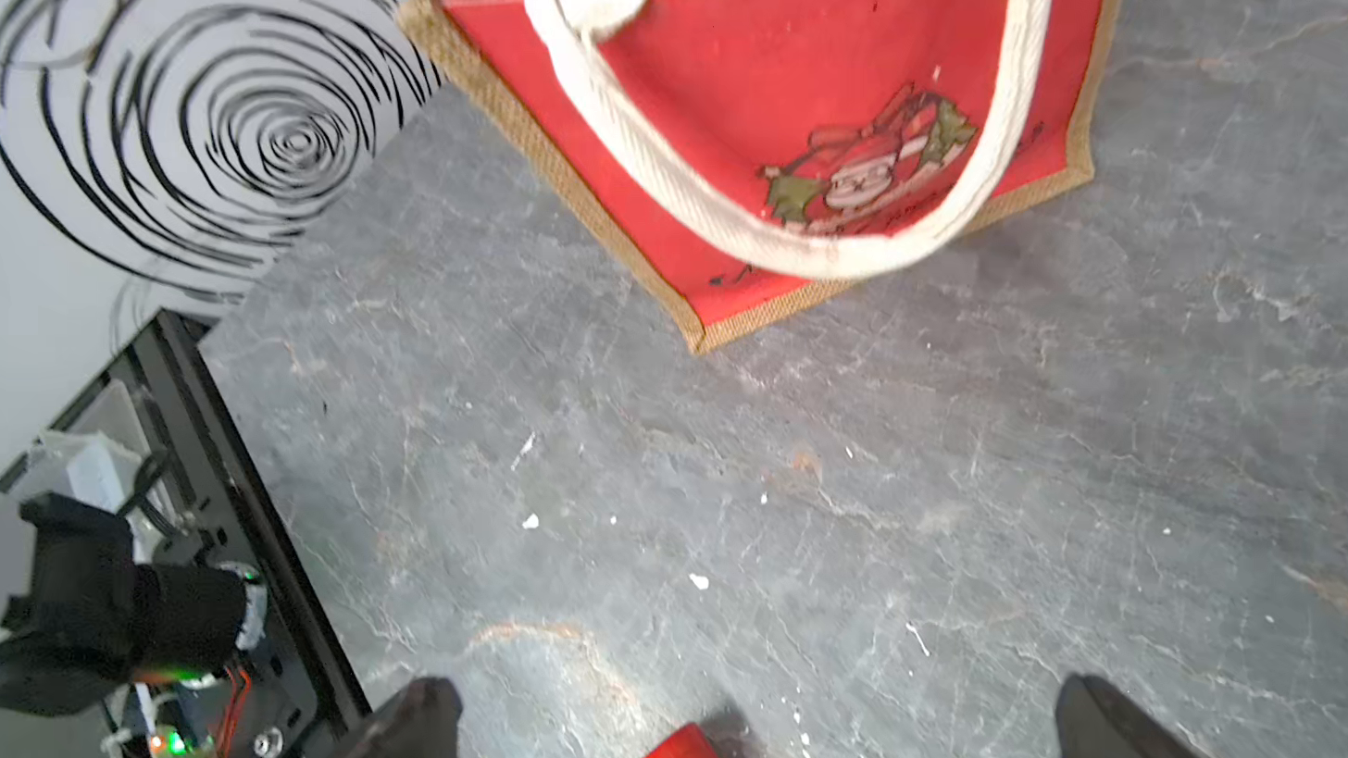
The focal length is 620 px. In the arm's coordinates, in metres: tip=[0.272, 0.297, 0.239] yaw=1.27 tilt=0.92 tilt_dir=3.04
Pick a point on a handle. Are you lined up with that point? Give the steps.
Handle: at (578, 7)
Spot straight below the gripper: (886, 680)
Error right in the picture ≈ -0.051 m
Error up in the picture ≈ 0.155 m
Picture right, in the arm's axes = (cos(yaw), sin(yaw)) = (cos(1.27), sin(1.27)) = (0.296, 0.955)
Picture up, in the arm's axes = (-sin(yaw), cos(yaw)) = (-0.955, 0.296)
Move = error right × picture right + error up × picture up = -0.051 × (0.296, 0.955) + 0.155 × (-0.955, 0.296) = (-0.163, -0.003) m
Target = tip + move = (0.272, 0.297) + (-0.163, -0.003) = (0.109, 0.294) m
Length of the move = √((-0.163)² + (-0.003)²) = 0.163 m
Lined up (within 0.02 m)? 0.163 ≥ 0.02, so no
